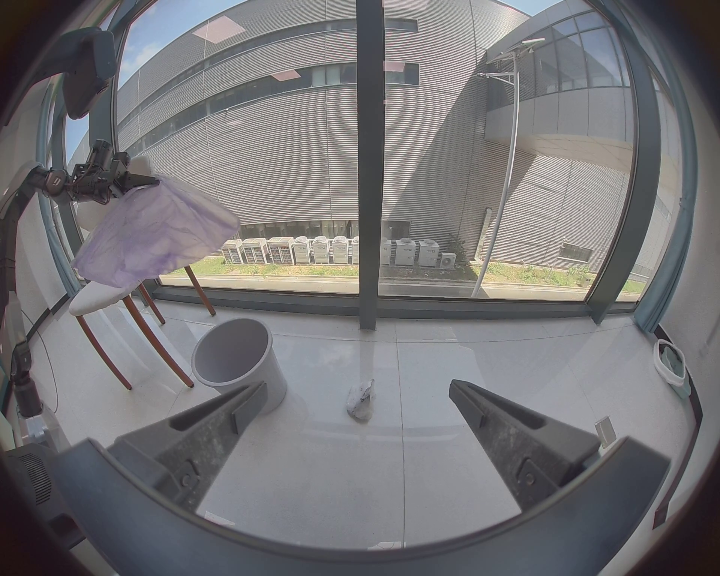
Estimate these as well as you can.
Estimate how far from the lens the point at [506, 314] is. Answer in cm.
Estimated at 77.5 cm.
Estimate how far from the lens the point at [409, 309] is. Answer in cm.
Estimated at 80.1 cm.
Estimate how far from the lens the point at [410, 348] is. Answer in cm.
Estimated at 69.0 cm.
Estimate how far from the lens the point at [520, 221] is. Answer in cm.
Estimated at 62.3 cm.
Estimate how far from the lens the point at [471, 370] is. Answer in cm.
Estimated at 59.4 cm.
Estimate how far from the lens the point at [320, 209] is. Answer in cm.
Estimated at 69.5 cm.
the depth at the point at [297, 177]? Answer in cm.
The depth is 63.8 cm.
